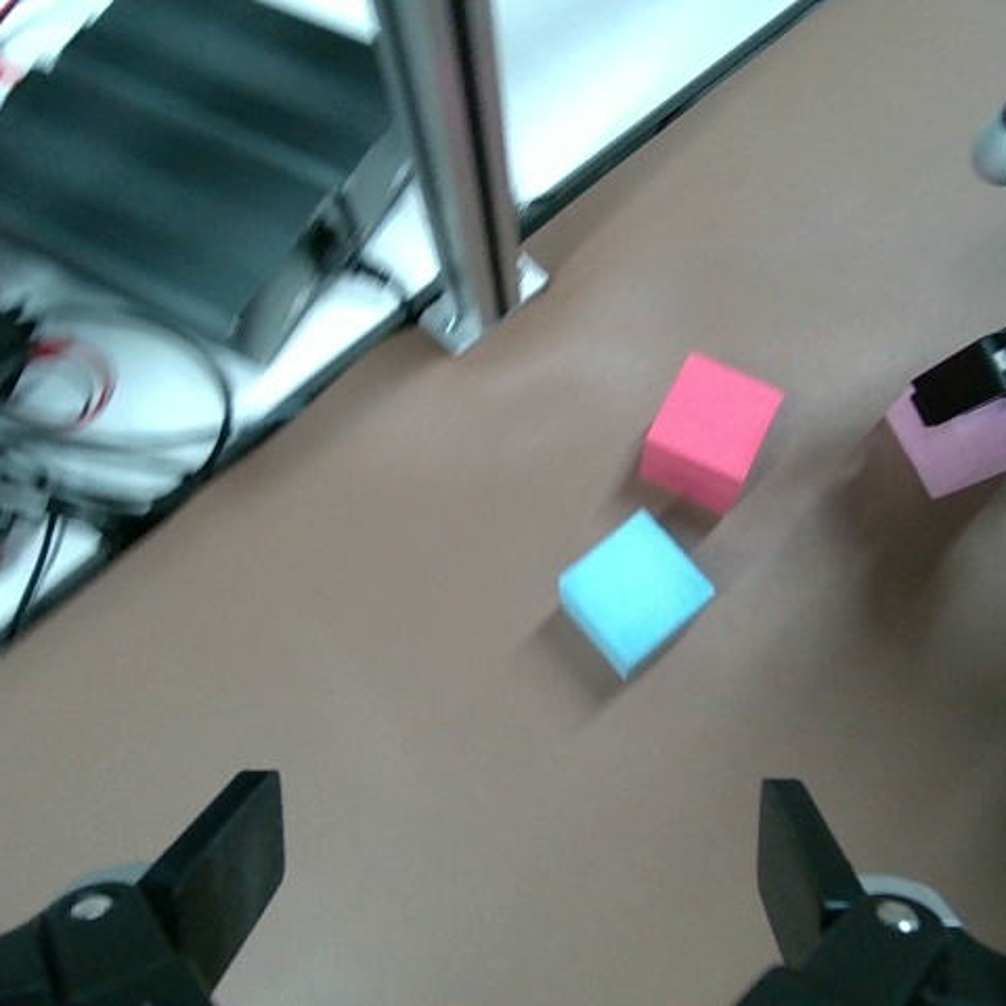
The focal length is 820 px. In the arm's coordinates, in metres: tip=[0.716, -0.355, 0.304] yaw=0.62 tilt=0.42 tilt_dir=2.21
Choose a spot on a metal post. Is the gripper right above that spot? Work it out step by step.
Metal post: pixel (436, 42)
Spot straight below the gripper: (561, 804)
Error right in the picture ≈ -0.042 m
Error up in the picture ≈ 0.292 m
Picture right, in the arm's axes = (cos(yaw), sin(yaw)) = (cos(0.62), sin(0.62)) = (0.814, 0.581)
Picture up, in the arm's axes = (-sin(yaw), cos(yaw)) = (-0.581, 0.814)
Move = error right · picture right + error up · picture up = -0.042 · (0.814, 0.581) + 0.292 · (-0.581, 0.814) = (-0.204, 0.213) m
Goal = tip + move = (0.716, -0.355) + (-0.204, 0.213) = (0.512, -0.142) m
Distance to move = √((-0.204)² + 0.213²) = 0.295 m
Lined up (within 0.02 m)? 0.295 ≥ 0.02, so no
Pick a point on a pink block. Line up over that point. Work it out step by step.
Pink block: pixel (713, 424)
Spot straight below the gripper: (561, 804)
Error right in the picture ≈ 0.088 m
Error up in the picture ≈ 0.201 m
Picture right, in the arm's axes = (cos(yaw), sin(yaw)) = (cos(0.62), sin(0.62)) = (0.814, 0.581)
Picture up, in the arm's axes = (-sin(yaw), cos(yaw)) = (-0.581, 0.814)
Move = error right · picture right + error up · picture up = 0.088 · (0.814, 0.581) + 0.201 · (-0.581, 0.814) = (-0.045, 0.215) m
Goal = tip + move = (0.716, -0.355) + (-0.045, 0.215) = (0.671, -0.140) m
Distance to move = √((-0.045)² + 0.215²) = 0.220 m
Lined up to begin with (within 0.02 m)? 0.220 ≥ 0.02, so no
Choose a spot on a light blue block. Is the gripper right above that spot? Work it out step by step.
Light blue block: pixel (633, 592)
Spot straight below the gripper: (561, 804)
Error right in the picture ≈ 0.040 m
Error up in the picture ≈ 0.106 m
Picture right, in the arm's axes = (cos(yaw), sin(yaw)) = (cos(0.62), sin(0.62)) = (0.814, 0.581)
Picture up, in the arm's axes = (-sin(yaw), cos(yaw)) = (-0.581, 0.814)
Move = error right · picture right + error up · picture up = 0.040 · (0.814, 0.581) + 0.106 · (-0.581, 0.814) = (-0.029, 0.110) m
Goal = tip + move = (0.716, -0.355) + (-0.029, 0.110) = (0.687, -0.245) m
Distance to move = √((-0.029)² + 0.110²) = 0.114 m
Lined up (within 0.02 m)? 0.114 ≥ 0.02, so no
